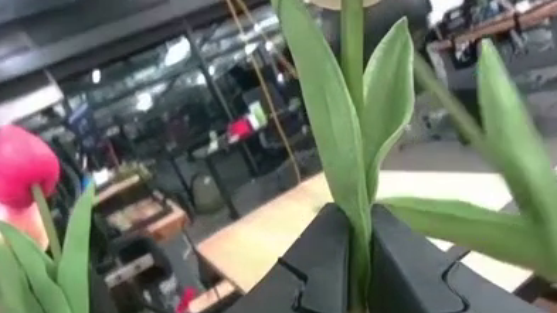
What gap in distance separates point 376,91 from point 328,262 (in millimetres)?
47

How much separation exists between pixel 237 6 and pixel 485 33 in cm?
255.2

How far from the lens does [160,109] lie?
4511mm

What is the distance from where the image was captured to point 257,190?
4.42m

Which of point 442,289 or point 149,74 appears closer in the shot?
point 442,289

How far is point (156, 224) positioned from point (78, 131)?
1.70 m

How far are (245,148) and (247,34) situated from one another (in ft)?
4.27

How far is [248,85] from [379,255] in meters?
4.62

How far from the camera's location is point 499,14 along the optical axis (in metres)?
3.21

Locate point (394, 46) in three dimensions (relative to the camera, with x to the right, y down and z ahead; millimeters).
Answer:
(28, -26, 107)

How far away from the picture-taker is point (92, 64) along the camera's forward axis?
4.38 metres

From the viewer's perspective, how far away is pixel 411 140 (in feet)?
13.87

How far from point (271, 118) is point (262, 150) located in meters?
0.30

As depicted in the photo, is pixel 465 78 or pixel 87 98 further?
pixel 87 98

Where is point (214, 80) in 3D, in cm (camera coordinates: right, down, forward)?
(-61.9, -76.0, 462.8)

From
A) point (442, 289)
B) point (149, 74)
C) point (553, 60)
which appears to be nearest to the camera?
point (442, 289)

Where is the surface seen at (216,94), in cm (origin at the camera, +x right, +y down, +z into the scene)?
(-60.3, -61.8, 461.9)

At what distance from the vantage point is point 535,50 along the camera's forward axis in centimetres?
301.5

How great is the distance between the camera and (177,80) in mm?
4561

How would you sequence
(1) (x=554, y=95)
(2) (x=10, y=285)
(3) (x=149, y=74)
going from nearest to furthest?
(2) (x=10, y=285) → (1) (x=554, y=95) → (3) (x=149, y=74)

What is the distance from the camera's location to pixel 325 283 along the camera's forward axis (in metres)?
0.07

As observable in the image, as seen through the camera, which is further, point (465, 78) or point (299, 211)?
point (465, 78)

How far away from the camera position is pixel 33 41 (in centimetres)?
423.8
